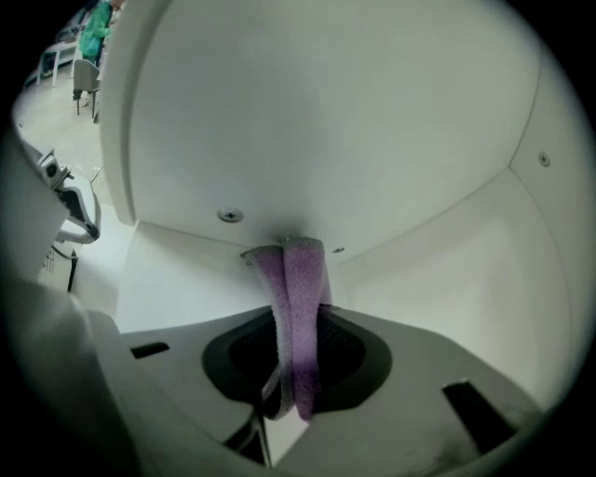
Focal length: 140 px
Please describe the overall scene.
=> The image is a wide-angle view of a pale, screw-fastened enclosure with a folded purple item with greyish edges held near its centre. Grey and black gripper parts occupy the lower portion of the view. At the upper left, a room with a person in green, a chair and a table is visible.
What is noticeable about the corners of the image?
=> They are dark from heavy vignetting.
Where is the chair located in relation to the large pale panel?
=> The chair is in the background to the left of the large pale panel.
What is the depth value of the white panel at x=372, y=139 (centimetres)?
=> 5.6 cm
